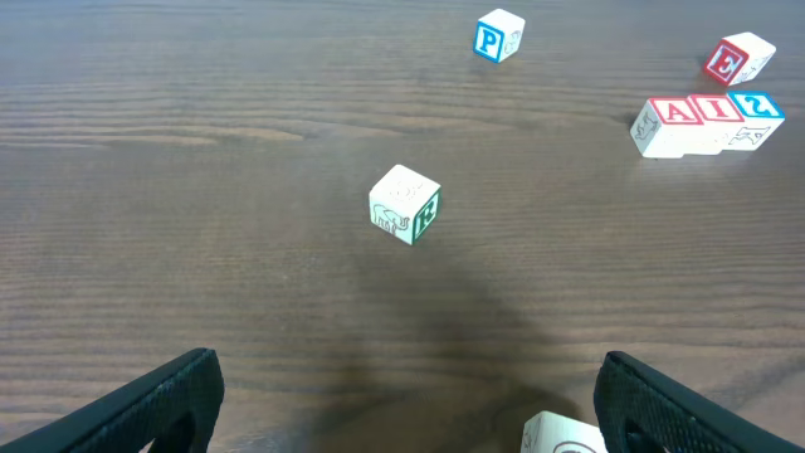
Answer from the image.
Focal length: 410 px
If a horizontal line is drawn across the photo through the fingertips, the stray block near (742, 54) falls above it.
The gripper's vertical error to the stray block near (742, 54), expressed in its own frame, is 0.05 m up.
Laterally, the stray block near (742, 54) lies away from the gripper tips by 0.28 m to the right.
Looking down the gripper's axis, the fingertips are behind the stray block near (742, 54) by 0.29 m.
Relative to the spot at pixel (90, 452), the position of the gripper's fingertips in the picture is higher.
